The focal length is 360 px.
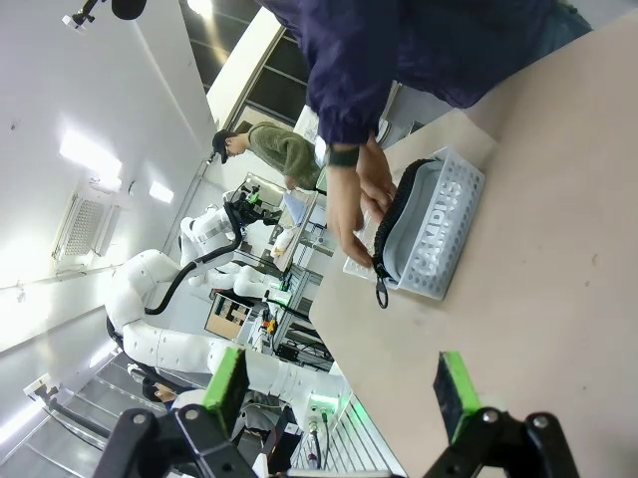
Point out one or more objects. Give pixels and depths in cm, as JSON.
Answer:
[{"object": "basket", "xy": [449, 224], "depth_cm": 46.3}]

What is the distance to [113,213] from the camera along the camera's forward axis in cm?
282.9

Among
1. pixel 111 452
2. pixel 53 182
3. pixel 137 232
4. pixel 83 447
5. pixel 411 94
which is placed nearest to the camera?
pixel 111 452

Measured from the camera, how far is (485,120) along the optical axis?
532mm

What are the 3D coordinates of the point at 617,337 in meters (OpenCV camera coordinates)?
(0.220, 0.067, 0.196)

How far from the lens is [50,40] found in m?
1.270

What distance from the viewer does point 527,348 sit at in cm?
28.5

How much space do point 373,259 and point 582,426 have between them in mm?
345

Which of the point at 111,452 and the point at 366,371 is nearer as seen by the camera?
the point at 111,452

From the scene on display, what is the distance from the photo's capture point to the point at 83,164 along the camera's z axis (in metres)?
2.144

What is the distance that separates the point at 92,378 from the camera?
3.373 meters

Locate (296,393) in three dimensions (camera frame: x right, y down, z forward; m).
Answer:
(-0.063, 0.403, 0.930)

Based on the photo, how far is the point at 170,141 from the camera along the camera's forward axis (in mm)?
3633

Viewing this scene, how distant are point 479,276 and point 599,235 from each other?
0.564 feet

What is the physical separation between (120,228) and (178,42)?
1863 millimetres

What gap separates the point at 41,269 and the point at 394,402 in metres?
2.606

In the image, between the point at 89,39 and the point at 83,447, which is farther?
the point at 83,447

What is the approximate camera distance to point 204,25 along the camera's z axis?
4855mm
